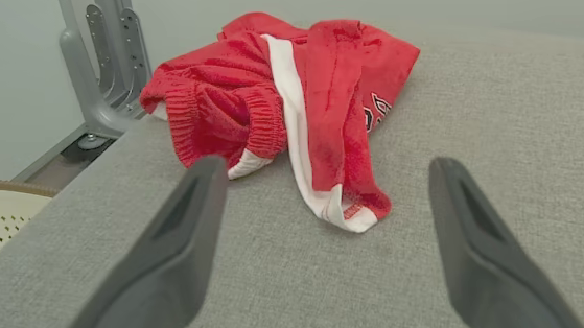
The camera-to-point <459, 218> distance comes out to 8.7 cm.
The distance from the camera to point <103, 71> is 101.0 cm.
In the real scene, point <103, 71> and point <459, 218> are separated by 102.3 cm, point to point.
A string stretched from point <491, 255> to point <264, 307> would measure 17.0 cm.
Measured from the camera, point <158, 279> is 7.6 cm away.
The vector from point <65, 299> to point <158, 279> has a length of 20.7 cm.
